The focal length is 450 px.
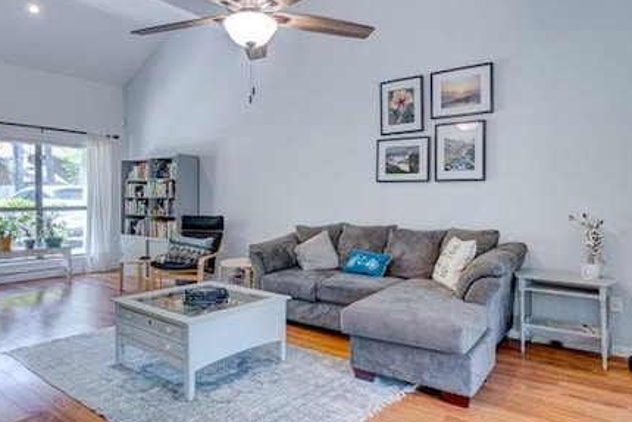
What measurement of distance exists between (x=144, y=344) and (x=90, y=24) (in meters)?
4.74

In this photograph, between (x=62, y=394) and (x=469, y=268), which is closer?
(x=62, y=394)

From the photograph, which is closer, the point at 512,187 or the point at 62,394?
the point at 62,394

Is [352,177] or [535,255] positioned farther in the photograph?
[352,177]

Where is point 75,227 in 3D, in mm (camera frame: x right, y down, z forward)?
(-3756, 252, 6740)

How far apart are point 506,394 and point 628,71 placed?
97.9 inches

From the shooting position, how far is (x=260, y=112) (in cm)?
546

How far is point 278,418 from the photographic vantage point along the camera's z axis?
2409mm

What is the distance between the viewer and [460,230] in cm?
408

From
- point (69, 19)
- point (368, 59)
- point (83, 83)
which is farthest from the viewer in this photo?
point (83, 83)

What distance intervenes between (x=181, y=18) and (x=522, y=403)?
17.7 ft

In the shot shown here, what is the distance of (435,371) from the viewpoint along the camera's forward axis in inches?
106

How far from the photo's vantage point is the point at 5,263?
5.89 meters

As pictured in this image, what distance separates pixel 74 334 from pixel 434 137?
366cm

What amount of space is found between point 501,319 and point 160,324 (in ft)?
8.11

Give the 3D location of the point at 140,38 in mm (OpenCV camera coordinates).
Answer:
(-2529, -2465, 6219)

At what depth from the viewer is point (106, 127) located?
6940mm

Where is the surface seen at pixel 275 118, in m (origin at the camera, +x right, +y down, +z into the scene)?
(-0.50, -1.11, 5.32)

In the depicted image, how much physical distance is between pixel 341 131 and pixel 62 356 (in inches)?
130

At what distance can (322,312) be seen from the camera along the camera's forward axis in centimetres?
388

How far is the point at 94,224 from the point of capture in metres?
6.73

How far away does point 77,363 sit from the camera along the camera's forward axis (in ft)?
10.0

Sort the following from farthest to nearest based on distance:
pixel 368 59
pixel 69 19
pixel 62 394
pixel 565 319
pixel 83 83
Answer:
pixel 83 83 → pixel 69 19 → pixel 368 59 → pixel 565 319 → pixel 62 394
